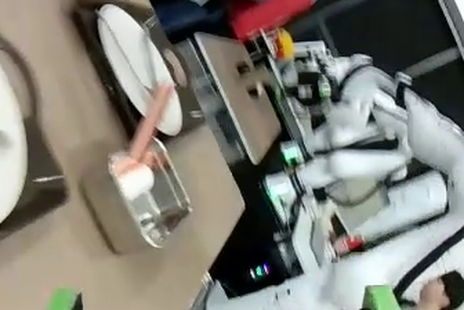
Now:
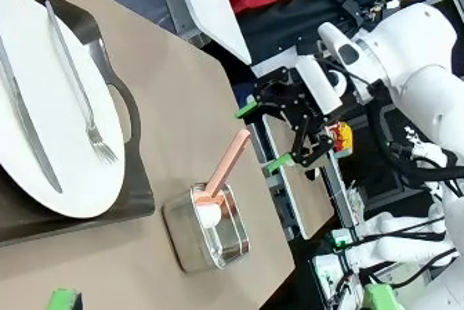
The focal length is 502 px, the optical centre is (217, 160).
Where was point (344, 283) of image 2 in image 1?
[298, 204]
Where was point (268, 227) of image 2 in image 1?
[211, 167]
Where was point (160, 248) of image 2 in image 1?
[84, 234]
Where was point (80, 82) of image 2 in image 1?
out of view
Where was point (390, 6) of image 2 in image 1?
out of view
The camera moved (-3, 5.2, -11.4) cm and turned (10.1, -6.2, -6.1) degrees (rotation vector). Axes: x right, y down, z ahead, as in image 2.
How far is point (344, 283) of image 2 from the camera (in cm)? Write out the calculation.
Same point in image 1: (298, 204)
Lens distortion: too large to triangulate
Depth ≈ 223.4 cm
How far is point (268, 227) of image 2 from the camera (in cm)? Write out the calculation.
Same point in image 1: (211, 167)
Lens distortion: small
Corrected for the turn = (211, 167) rotated by (-10.1, 6.2, 6.1) degrees = (260, 259)
Parallax in y = 259 - 227 = 32 px
Pixels from centre = 259 - 160 = 99 px
Depth = (focal length · move down - pixels from centre · move ahead) / parallax = (502 · 5.2 - 99 · (-11.4)) / 32 = (2610.4 - (-1128.6)) / 32 = 3739 / 32 = 116.8 cm
